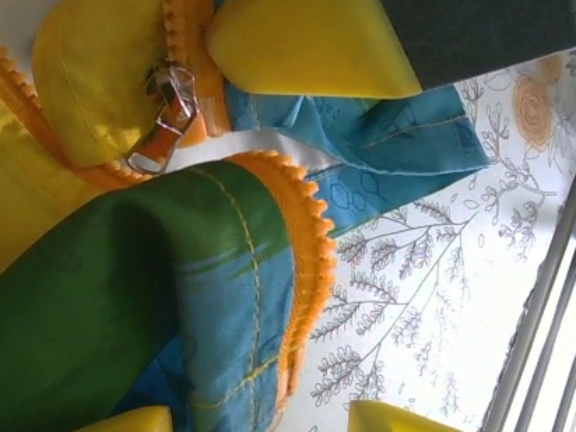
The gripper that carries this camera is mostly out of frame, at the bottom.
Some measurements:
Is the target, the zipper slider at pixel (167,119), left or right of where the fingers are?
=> Left, as far as I can tell.
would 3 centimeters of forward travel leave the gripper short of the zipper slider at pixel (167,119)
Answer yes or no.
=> Yes
